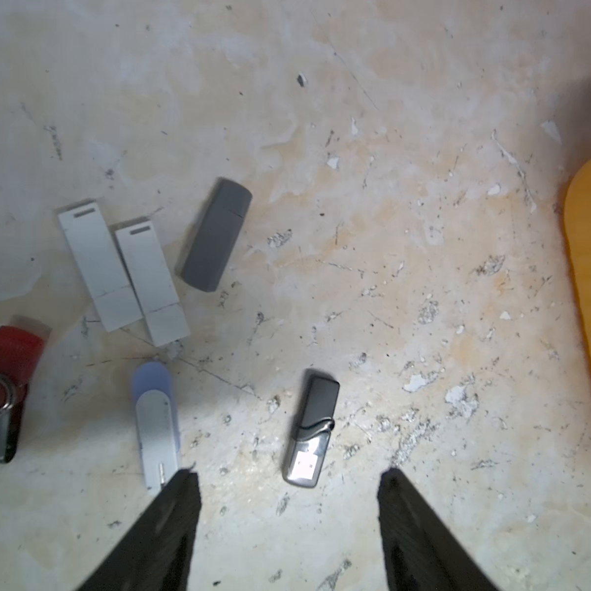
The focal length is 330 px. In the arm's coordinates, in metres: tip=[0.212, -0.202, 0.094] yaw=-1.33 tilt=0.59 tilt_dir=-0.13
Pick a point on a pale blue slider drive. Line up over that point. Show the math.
Pale blue slider drive: pixel (155, 419)
Where the gripper would land: (259, 411)
Offset right in the picture ≈ -0.050 m
Offset up in the picture ≈ 0.001 m
Picture right, in the arm's axes = (cos(yaw), sin(yaw)) = (cos(-1.33), sin(-1.33)) = (0.238, -0.971)
Picture up, in the arm's axes = (-sin(yaw), cos(yaw)) = (0.971, 0.238)
Move = offset right * picture right + offset up * picture up = -0.050 * (0.238, -0.971) + 0.001 * (0.971, 0.238) = (-0.011, 0.049) m
Goal = tip + move = (0.212, -0.202) + (-0.011, 0.049) = (0.201, -0.153) m
Distance to move = sqrt((-0.011)^2 + 0.049^2) = 0.050 m
Lined up to begin with (within 0.02 m)? 0.050 >= 0.02, so no
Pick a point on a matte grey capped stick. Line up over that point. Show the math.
Matte grey capped stick: pixel (216, 235)
Where the gripper would land: (259, 411)
Offset right in the picture ≈ -0.023 m
Offset up in the picture ≈ 0.085 m
Picture right, in the arm's axes = (cos(yaw), sin(yaw)) = (cos(-1.33), sin(-1.33)) = (0.238, -0.971)
Picture up, in the arm's axes = (-sin(yaw), cos(yaw)) = (0.971, 0.238)
Move = offset right * picture right + offset up * picture up = -0.023 * (0.238, -0.971) + 0.085 * (0.971, 0.238) = (0.077, 0.043) m
Goal = tip + move = (0.212, -0.202) + (0.077, 0.043) = (0.289, -0.159) m
Distance to move = sqrt(0.077^2 + 0.043^2) = 0.088 m
Lined up to begin with (within 0.02 m)? 0.088 >= 0.02, so no
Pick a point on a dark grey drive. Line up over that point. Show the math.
Dark grey drive: pixel (310, 427)
Where the gripper would land: (259, 411)
Offset right in the picture ≈ 0.026 m
Offset up in the picture ≈ -0.007 m
Picture right, in the arm's axes = (cos(yaw), sin(yaw)) = (cos(-1.33), sin(-1.33)) = (0.238, -0.971)
Picture up, in the arm's axes = (-sin(yaw), cos(yaw)) = (0.971, 0.238)
Move = offset right * picture right + offset up * picture up = 0.026 * (0.238, -0.971) + (-0.007) * (0.971, 0.238) = (-0.001, -0.027) m
Goal = tip + move = (0.212, -0.202) + (-0.001, -0.027) = (0.211, -0.229) m
Distance to move = sqrt((-0.001)^2 + (-0.027)^2) = 0.027 m
Lined up to begin with (within 0.02 m)? 0.027 >= 0.02, so no
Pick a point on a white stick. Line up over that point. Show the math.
White stick: pixel (101, 267)
Where the gripper would land: (259, 411)
Offset right in the picture ≈ -0.076 m
Offset up in the picture ≈ 0.069 m
Picture right, in the arm's axes = (cos(yaw), sin(yaw)) = (cos(-1.33), sin(-1.33)) = (0.238, -0.971)
Picture up, in the arm's axes = (-sin(yaw), cos(yaw)) = (0.971, 0.238)
Move = offset right * picture right + offset up * picture up = -0.076 * (0.238, -0.971) + 0.069 * (0.971, 0.238) = (0.049, 0.090) m
Goal = tip + move = (0.212, -0.202) + (0.049, 0.090) = (0.261, -0.112) m
Distance to move = sqrt(0.049^2 + 0.090^2) = 0.102 m
Lined up to begin with (within 0.02 m)? 0.102 >= 0.02, so no
